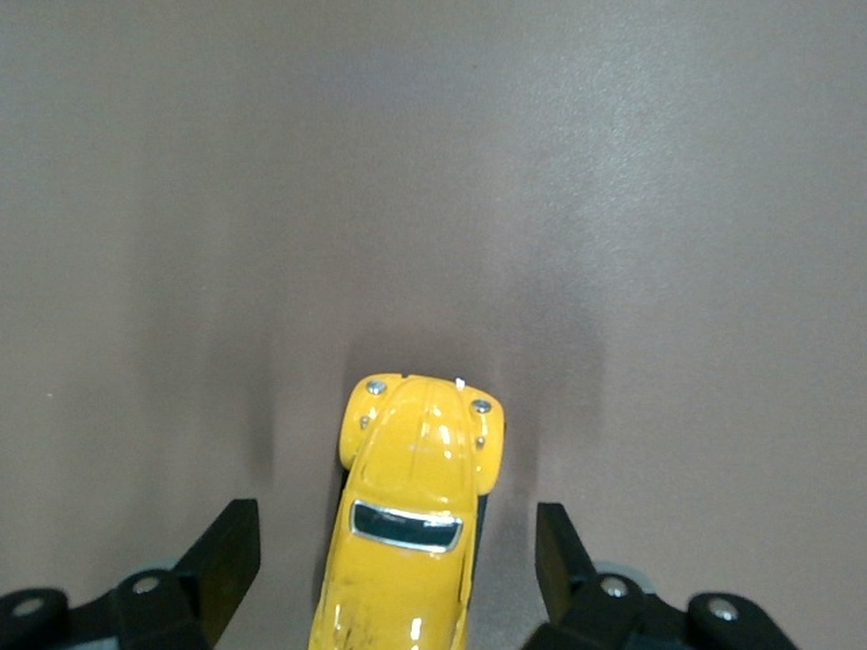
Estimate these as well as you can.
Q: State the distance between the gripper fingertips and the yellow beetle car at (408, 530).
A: 3.4 centimeters
